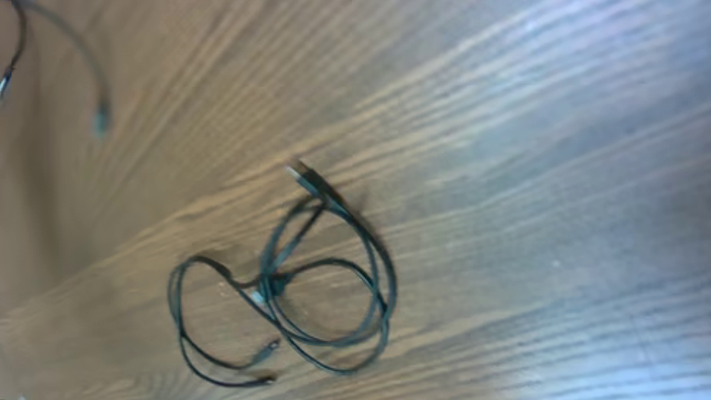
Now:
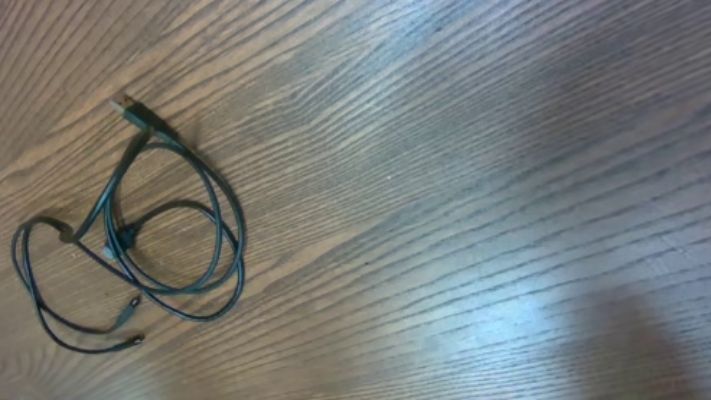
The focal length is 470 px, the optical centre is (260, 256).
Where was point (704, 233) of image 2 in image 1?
out of view
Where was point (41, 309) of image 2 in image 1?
[182, 337]
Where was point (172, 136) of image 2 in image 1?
[337, 201]
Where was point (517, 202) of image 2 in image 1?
[706, 307]
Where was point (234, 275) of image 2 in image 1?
[377, 335]
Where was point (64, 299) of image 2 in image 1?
[205, 331]
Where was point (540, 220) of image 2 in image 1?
out of view
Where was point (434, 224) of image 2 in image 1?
[603, 316]
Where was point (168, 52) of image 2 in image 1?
[346, 129]
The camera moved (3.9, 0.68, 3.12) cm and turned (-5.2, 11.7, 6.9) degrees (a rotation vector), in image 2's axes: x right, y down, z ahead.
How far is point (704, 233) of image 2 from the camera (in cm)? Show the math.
Same point in image 1: out of view, so can't triangulate
Estimated depth ≈ 22.0 cm
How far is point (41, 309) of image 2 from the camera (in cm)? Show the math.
Same point in image 1: (182, 337)
Lens distortion: small
Corrected for the turn = (182, 337) rotated by (5.2, -11.7, -6.9) degrees = (89, 312)
Parallax in x = 89 - 41 = 48 px
Pixels from centre = 89 - 260 = -171 px
Depth = (focal length * move right - pixels from centre * move ahead) / parallax = (470 * 3.9 - (-171) * 3.12) / 48 = (1833 - (-533.52)) / 48 = 2366.52 / 48 = 49.3 cm
